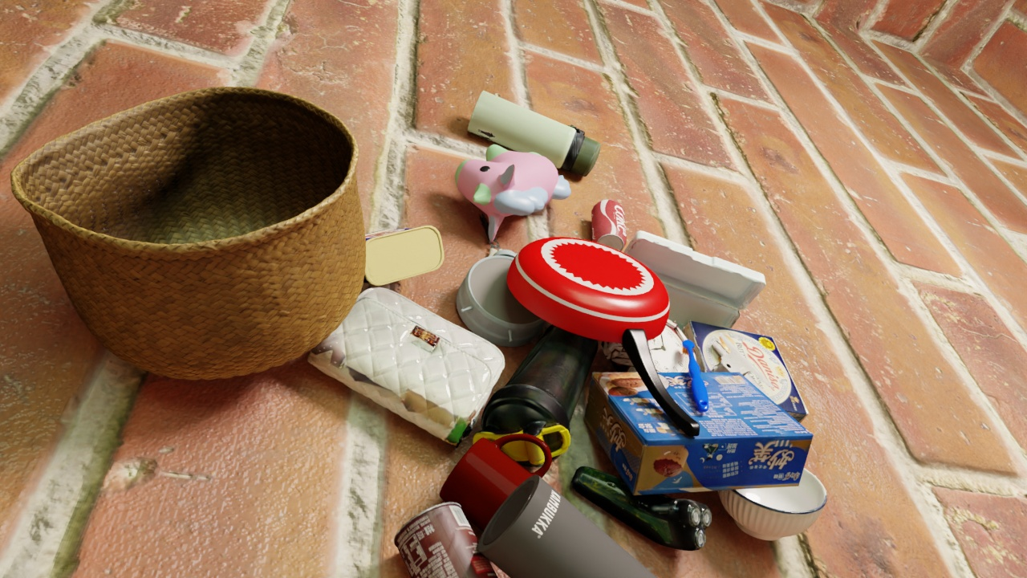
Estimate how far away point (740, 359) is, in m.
0.999
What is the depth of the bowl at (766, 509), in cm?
83.5
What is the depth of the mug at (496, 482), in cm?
73.0
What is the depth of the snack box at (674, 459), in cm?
84.1
